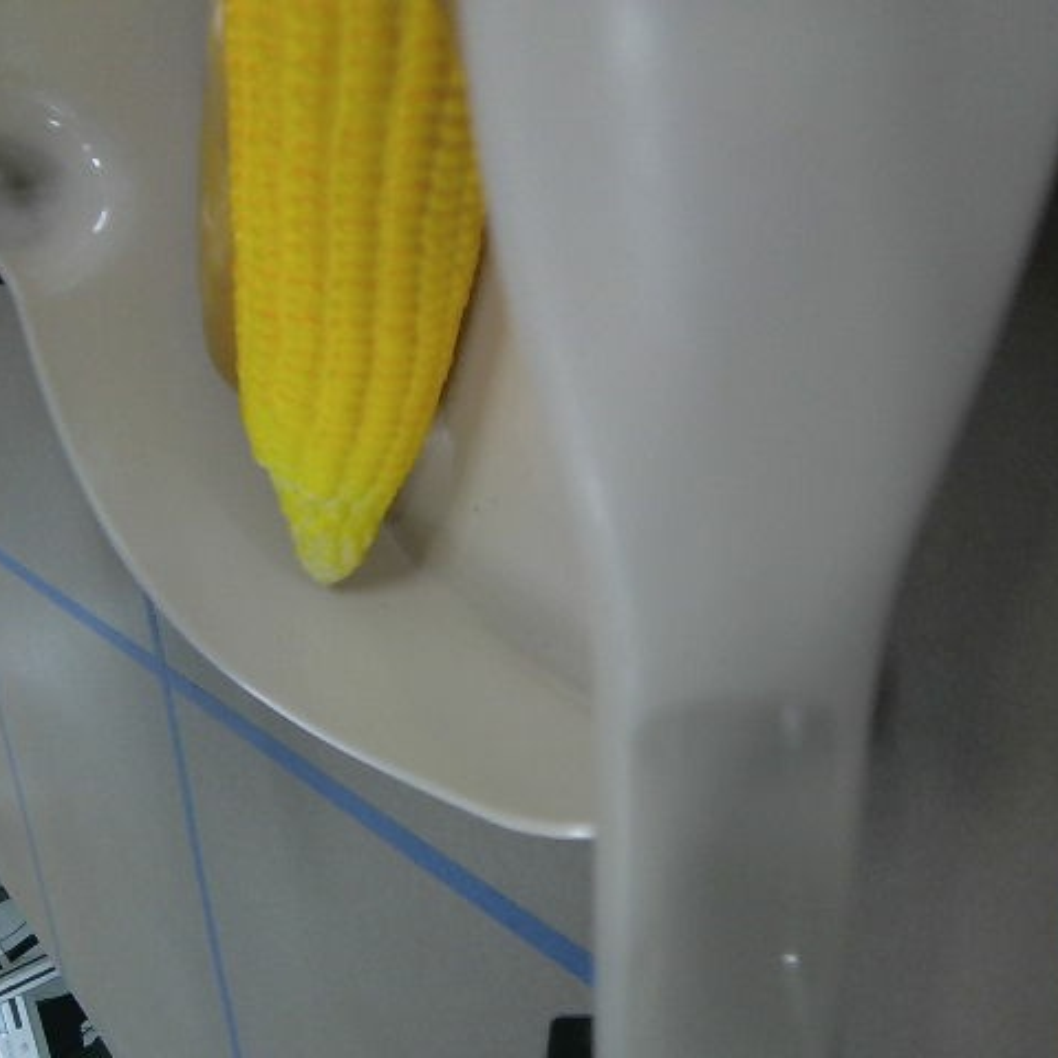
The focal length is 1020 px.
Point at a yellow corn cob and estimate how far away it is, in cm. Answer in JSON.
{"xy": [353, 175], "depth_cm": 17.3}
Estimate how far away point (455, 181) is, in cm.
18.2
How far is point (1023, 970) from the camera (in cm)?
16.0
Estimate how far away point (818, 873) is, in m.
0.14
